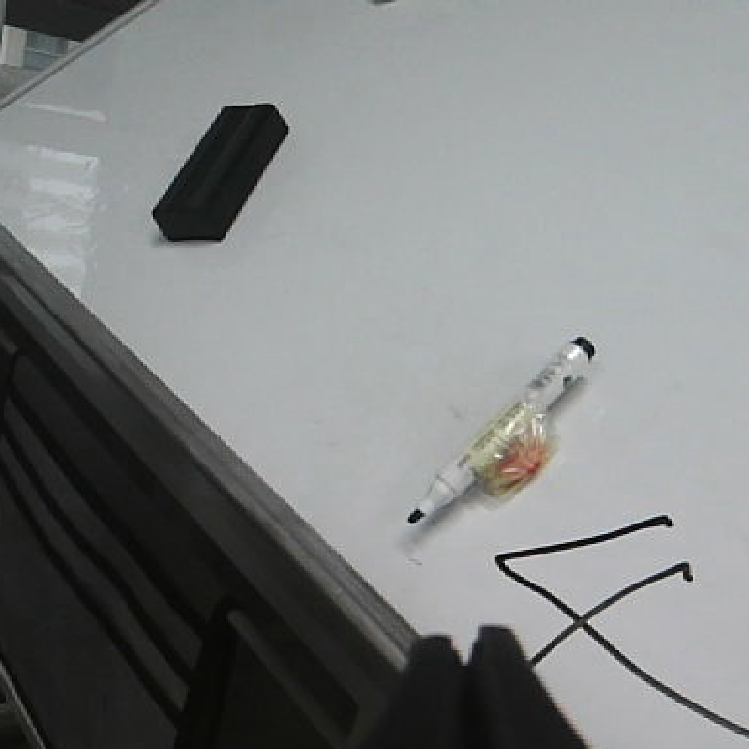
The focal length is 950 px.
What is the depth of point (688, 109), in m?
0.595
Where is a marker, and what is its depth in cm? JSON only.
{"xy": [517, 426], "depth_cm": 48.2}
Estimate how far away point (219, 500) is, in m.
0.546
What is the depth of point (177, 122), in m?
0.797
